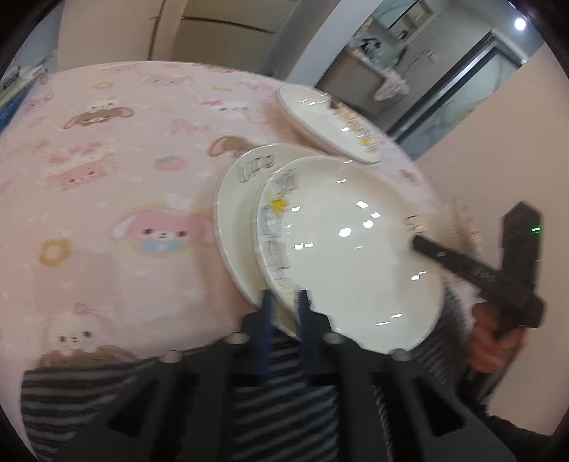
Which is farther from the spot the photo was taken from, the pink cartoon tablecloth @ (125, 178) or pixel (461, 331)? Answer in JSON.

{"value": "pixel (461, 331)"}

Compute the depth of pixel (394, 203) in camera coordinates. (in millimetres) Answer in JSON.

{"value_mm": 227}

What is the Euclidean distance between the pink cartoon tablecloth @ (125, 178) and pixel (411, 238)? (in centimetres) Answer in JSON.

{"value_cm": 29.9}

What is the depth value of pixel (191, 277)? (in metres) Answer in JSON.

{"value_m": 0.149}

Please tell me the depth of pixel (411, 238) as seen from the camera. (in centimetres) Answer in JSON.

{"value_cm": 21.6}

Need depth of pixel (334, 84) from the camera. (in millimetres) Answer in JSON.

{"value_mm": 1299}

